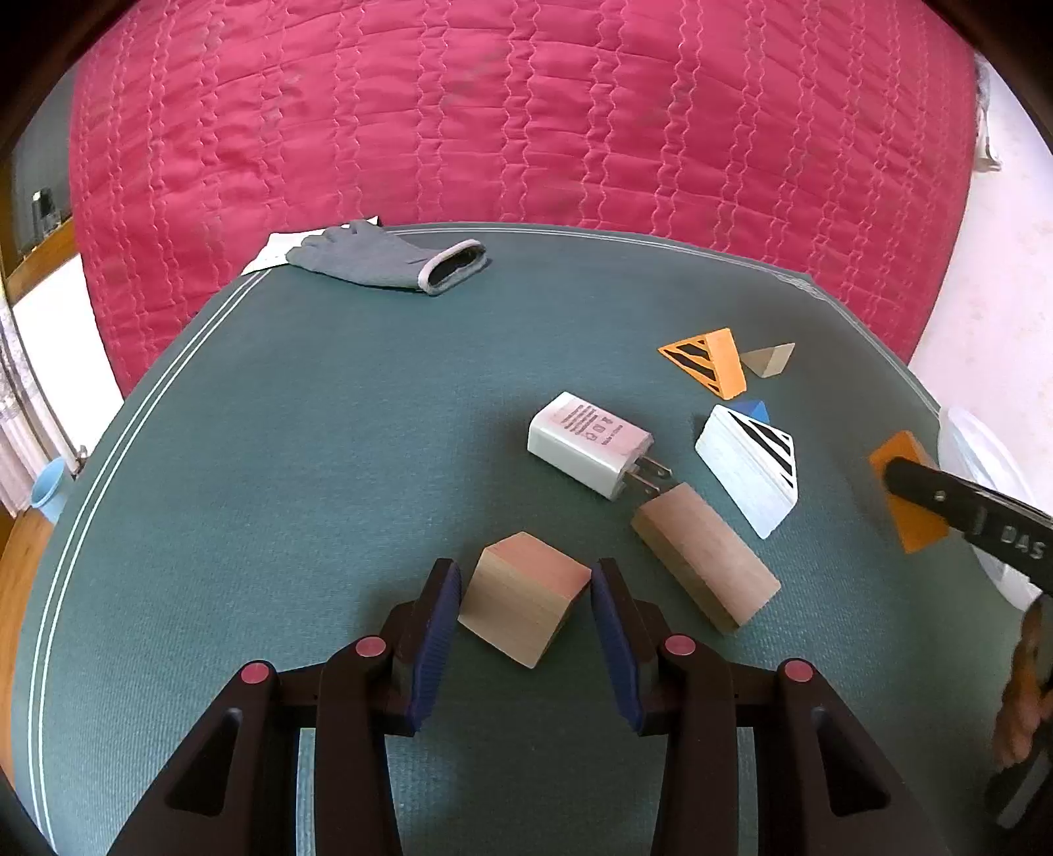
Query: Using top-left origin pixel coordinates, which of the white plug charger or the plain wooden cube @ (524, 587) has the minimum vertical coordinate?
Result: the white plug charger
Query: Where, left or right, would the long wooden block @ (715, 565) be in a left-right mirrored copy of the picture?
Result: left
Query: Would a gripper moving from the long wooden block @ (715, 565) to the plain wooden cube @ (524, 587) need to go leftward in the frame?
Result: yes
